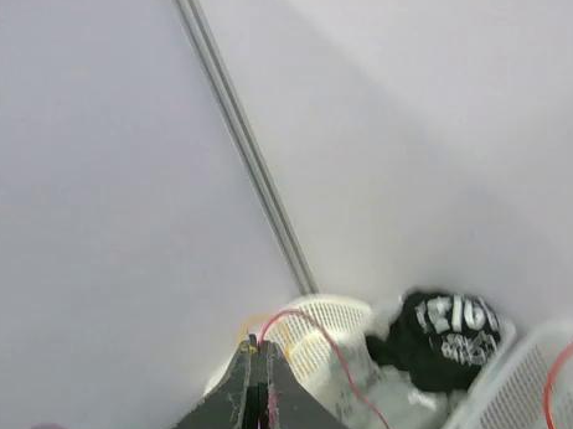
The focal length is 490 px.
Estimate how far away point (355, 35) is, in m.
0.668
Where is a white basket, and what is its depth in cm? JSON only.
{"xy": [501, 411], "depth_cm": 67.4}
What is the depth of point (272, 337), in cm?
106.3
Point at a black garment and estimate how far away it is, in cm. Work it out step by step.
Pixel: (444, 336)
Edges: (401, 310), (481, 369)
Span in the image = sqrt((481 - 401)**2 + (369 - 310)**2) = 99 px
Actual span ~ 16.1 cm
Distance from the camera = focal length * actual span / span in the image = 490 * 16.1 / 99 = 79.7 cm
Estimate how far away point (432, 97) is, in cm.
64.7
